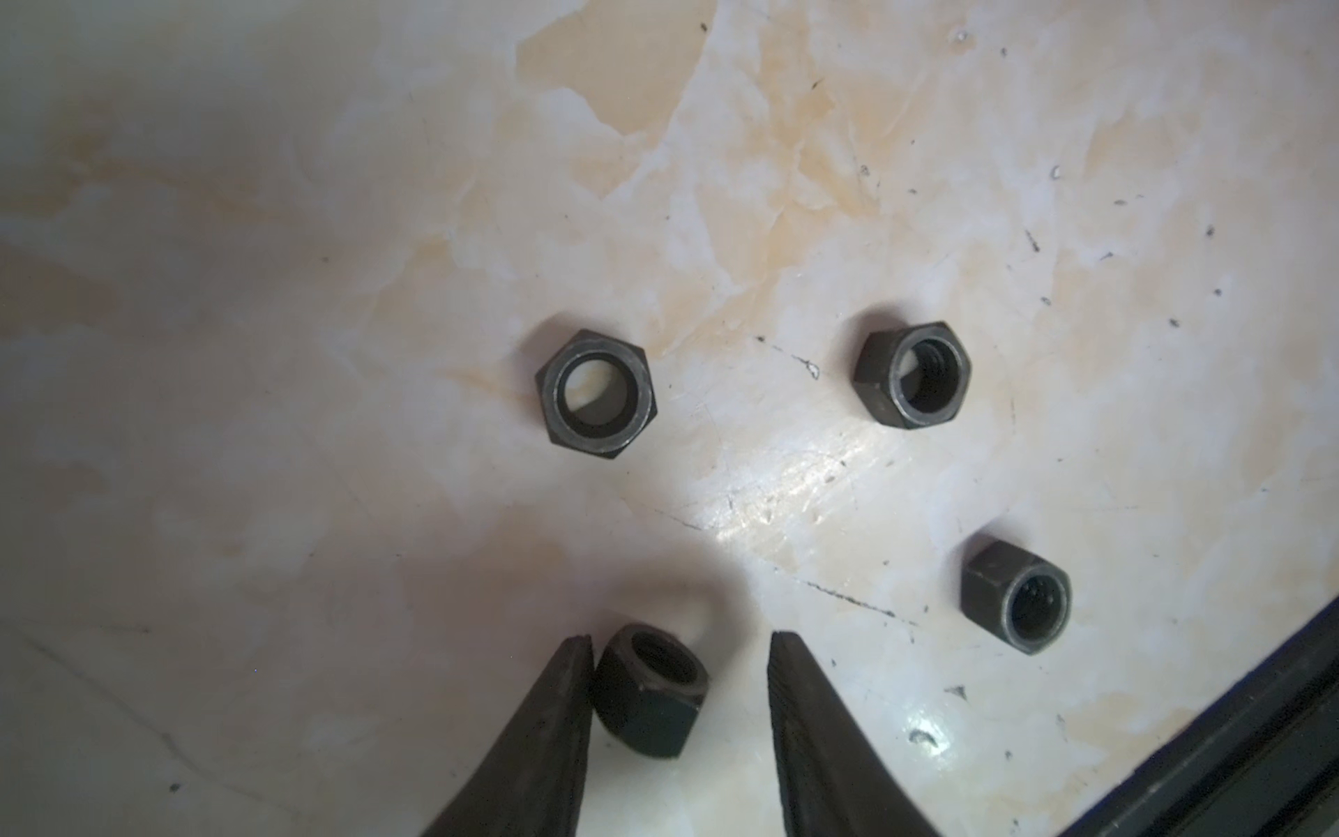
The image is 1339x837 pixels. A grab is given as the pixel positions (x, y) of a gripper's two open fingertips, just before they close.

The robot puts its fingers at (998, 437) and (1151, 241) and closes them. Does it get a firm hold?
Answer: No

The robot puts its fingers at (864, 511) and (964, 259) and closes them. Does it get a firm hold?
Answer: Yes

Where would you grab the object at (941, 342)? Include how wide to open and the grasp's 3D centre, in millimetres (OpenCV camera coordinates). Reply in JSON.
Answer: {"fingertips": [[895, 476], [905, 275]], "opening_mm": 44, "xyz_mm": [52, -5, 108]}

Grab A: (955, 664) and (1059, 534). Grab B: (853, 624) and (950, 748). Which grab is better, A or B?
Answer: A

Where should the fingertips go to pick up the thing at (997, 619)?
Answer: [[965, 672], [1038, 506]]

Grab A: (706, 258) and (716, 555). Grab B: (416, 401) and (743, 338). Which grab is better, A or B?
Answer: B

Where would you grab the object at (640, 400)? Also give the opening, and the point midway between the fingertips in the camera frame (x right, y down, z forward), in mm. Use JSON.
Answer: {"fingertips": [[499, 459], [690, 333]], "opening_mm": 45, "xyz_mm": [-16, -1, 94]}

